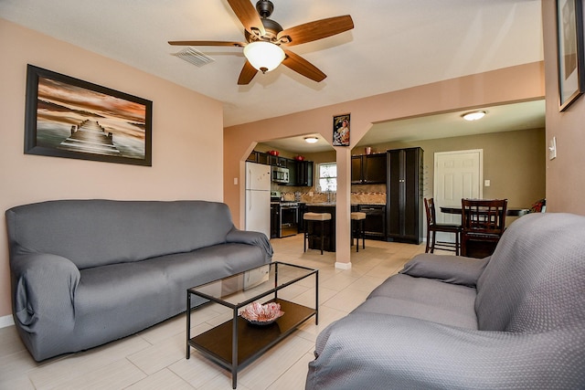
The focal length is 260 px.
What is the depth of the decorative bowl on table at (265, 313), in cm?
180.9
